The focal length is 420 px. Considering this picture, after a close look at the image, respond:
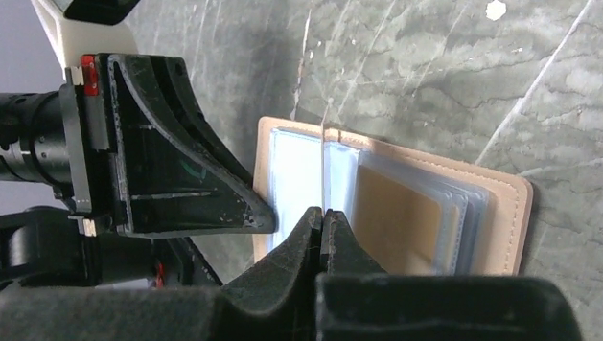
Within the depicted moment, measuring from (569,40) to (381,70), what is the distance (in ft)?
0.267

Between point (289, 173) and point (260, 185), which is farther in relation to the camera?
point (260, 185)

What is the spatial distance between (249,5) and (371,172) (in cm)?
17.0

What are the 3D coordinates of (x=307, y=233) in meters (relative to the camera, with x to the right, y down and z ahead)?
(0.002, 0.018, 0.117)

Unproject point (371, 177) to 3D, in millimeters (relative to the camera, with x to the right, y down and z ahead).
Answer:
(32, 3, 184)

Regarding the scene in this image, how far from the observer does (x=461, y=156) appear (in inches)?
5.86

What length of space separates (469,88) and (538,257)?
0.062 meters

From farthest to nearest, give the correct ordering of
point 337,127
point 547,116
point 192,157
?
point 192,157, point 337,127, point 547,116

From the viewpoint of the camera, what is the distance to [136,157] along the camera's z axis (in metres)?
0.238

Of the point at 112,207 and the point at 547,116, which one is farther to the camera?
the point at 112,207

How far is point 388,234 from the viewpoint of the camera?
0.175m

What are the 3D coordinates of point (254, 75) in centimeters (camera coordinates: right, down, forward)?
(-3.1, -6.5, 28.8)

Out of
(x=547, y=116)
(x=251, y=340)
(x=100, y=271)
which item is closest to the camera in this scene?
(x=251, y=340)

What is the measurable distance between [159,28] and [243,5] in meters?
0.218

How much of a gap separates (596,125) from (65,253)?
0.432m

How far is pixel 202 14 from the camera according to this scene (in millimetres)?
367

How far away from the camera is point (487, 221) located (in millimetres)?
136

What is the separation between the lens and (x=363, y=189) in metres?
0.189

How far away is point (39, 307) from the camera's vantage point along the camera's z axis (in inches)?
1.40

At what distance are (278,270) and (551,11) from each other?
11.1cm

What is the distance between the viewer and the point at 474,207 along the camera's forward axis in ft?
0.455

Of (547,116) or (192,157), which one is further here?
(192,157)

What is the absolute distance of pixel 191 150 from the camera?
0.769ft
